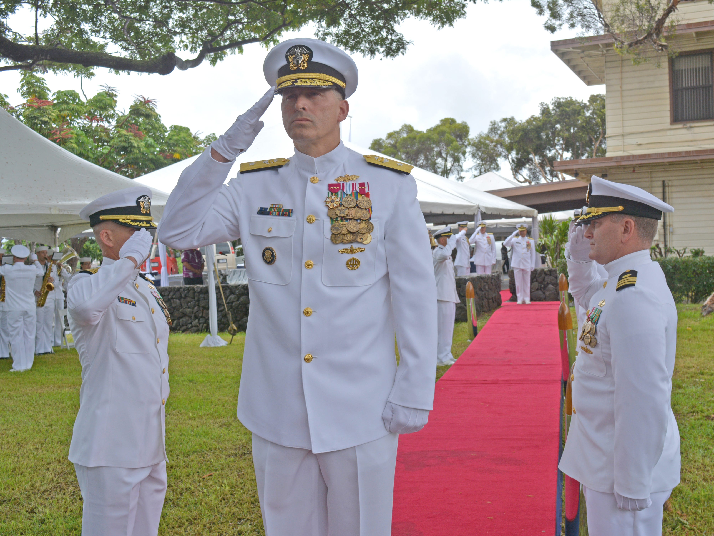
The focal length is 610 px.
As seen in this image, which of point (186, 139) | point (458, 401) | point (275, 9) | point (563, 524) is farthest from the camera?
point (186, 139)

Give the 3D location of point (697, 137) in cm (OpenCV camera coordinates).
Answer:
(885, -339, 1592)

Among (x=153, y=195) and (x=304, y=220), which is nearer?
(x=304, y=220)

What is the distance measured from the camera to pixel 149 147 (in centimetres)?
2784

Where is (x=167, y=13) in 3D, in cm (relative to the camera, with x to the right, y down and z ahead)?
(-253, -341, 821)

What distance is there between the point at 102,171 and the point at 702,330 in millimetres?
9887

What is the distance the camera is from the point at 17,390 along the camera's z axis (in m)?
8.38

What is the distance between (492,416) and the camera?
5520mm

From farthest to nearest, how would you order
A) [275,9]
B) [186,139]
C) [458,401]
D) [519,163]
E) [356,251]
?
[519,163] → [186,139] → [275,9] → [458,401] → [356,251]

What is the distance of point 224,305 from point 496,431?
969 cm

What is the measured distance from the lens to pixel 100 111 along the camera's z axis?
2600cm

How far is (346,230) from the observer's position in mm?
2021

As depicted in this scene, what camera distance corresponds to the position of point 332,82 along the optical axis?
208 cm

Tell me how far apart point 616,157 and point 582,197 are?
813 centimetres

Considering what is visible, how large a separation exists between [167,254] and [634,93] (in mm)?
17630

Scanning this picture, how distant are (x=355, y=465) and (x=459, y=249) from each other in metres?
16.7

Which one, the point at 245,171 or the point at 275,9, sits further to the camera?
the point at 275,9

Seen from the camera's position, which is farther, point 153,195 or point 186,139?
point 186,139

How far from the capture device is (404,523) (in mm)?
3348

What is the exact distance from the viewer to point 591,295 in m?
3.25

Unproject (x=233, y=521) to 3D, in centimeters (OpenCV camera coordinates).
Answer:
(-80, 162, 394)

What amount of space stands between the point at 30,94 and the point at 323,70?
2509 centimetres

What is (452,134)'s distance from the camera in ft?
153
